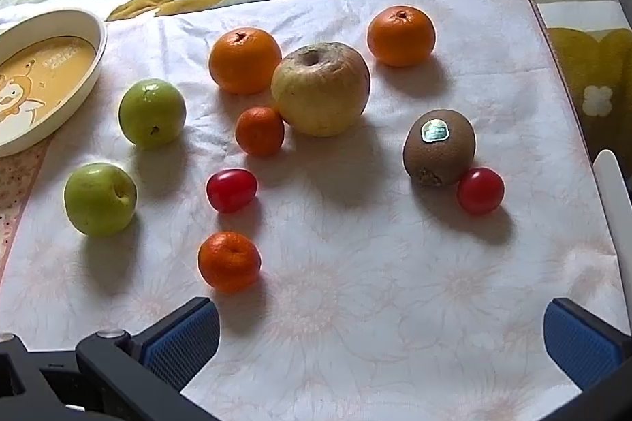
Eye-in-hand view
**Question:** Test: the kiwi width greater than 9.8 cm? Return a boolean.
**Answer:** false

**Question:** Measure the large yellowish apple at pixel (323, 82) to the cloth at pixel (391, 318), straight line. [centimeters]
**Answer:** ~16.2 cm

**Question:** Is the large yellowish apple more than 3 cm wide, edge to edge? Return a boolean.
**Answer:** true

